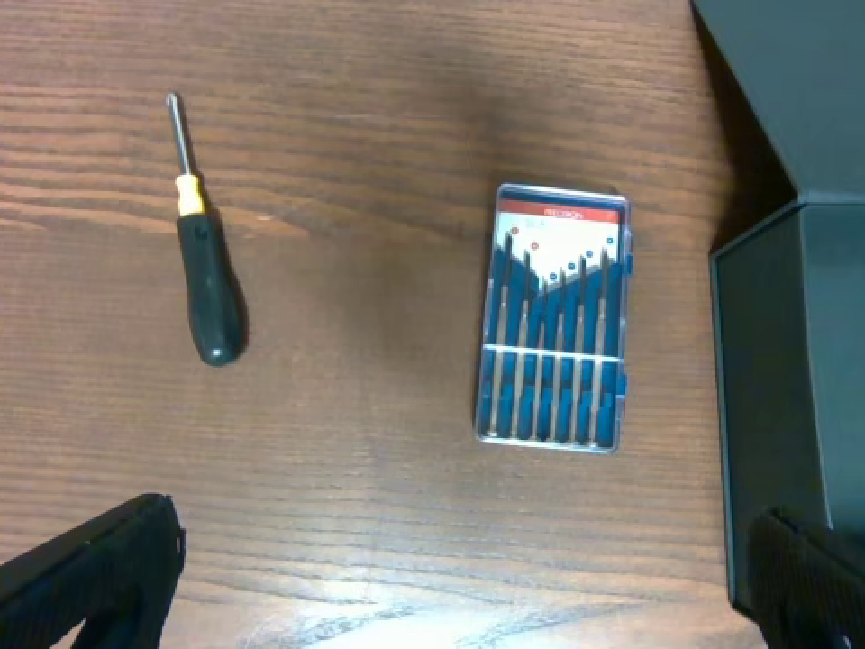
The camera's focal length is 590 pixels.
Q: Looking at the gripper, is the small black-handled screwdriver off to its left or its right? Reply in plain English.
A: With respect to the fingers, the small black-handled screwdriver is located on the left.
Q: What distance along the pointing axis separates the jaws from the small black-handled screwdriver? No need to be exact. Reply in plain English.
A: To be level with the small black-handled screwdriver, the gripper must still advance 20 cm.
